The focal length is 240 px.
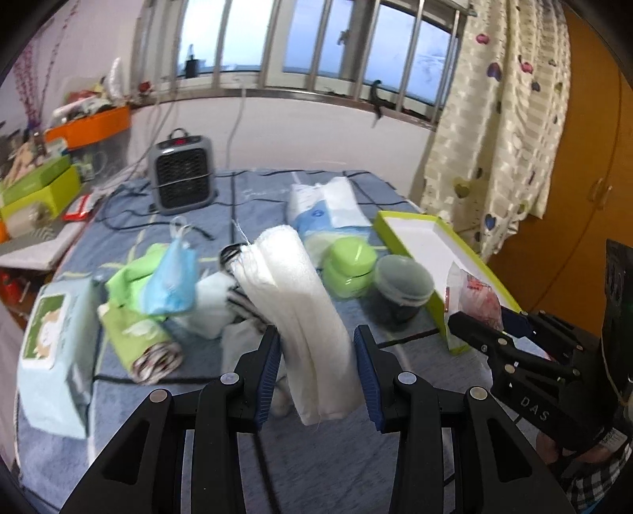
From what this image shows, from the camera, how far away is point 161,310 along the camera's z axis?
16.9cm

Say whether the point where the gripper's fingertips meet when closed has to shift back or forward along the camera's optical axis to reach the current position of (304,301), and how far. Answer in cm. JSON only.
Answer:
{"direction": "back", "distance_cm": 2.2}

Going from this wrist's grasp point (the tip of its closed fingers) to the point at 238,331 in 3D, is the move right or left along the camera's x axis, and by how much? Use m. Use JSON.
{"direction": "left", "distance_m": 0.060}

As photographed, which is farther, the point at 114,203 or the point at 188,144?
the point at 114,203

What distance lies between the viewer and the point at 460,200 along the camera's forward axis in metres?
0.69

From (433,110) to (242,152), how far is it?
2.087ft

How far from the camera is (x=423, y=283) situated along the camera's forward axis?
0.794 ft

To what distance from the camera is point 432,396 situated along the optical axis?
6.4cm

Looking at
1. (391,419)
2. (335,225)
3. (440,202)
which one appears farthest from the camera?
(440,202)

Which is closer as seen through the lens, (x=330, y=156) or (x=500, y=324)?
(x=500, y=324)

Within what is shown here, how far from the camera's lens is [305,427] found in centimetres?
16.8

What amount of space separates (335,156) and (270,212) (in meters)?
0.41

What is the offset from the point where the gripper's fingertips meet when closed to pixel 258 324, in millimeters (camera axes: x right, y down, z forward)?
(-48, 12, 66)

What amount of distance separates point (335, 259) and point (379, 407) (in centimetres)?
20.2

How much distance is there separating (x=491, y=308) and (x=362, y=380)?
0.11 metres

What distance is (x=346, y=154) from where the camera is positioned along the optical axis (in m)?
0.69

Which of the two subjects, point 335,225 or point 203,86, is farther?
point 203,86

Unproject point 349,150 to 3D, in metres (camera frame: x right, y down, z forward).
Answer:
(0.106, -0.364, 0.685)

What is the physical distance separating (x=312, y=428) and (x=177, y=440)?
0.14 metres

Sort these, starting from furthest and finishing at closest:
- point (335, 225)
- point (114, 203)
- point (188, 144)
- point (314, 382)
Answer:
point (114, 203) → point (188, 144) → point (335, 225) → point (314, 382)

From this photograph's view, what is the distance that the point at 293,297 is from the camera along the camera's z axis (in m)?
0.11

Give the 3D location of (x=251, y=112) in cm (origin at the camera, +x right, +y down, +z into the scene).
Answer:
(-18.3, -44.2, 57.2)

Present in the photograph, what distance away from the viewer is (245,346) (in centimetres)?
17.2

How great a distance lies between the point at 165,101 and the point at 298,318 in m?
0.78

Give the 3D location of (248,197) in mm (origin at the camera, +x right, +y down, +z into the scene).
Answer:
(-132, -140, 452)

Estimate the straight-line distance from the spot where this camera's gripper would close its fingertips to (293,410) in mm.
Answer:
97

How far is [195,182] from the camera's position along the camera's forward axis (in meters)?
0.36
